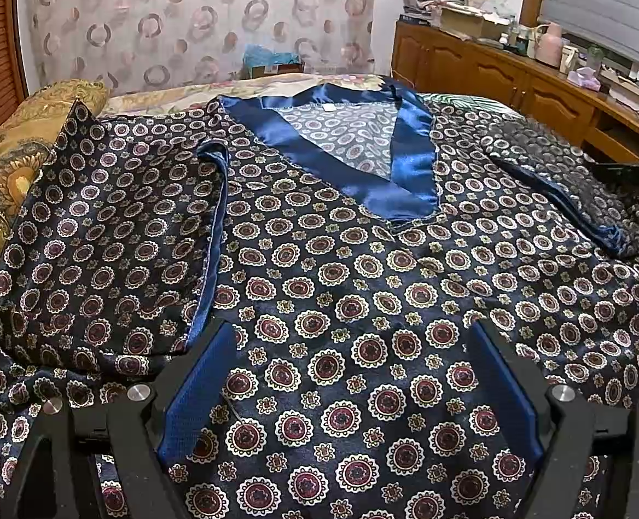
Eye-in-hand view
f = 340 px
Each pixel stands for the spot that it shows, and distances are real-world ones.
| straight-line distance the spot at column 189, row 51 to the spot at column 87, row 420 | 2.062 metres |
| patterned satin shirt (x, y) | column 359, row 307 |
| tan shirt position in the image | no tan shirt in view |
